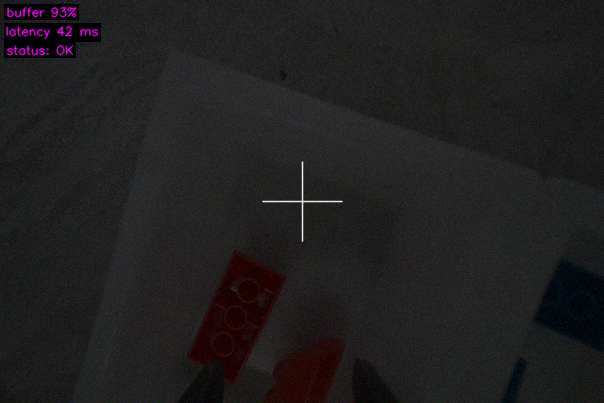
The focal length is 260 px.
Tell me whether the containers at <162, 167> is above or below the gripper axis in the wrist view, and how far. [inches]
2.6 inches up

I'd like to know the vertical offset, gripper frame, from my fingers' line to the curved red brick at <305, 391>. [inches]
1.4 inches down

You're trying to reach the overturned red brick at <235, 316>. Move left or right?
left

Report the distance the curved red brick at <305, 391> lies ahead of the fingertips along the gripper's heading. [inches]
around 0.7 inches

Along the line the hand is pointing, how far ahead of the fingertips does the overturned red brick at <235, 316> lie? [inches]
around 1.8 inches

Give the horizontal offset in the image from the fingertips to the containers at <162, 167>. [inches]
1.6 inches left

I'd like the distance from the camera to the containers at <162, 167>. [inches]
around 3.4 inches

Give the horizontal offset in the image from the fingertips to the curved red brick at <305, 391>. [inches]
0.4 inches right

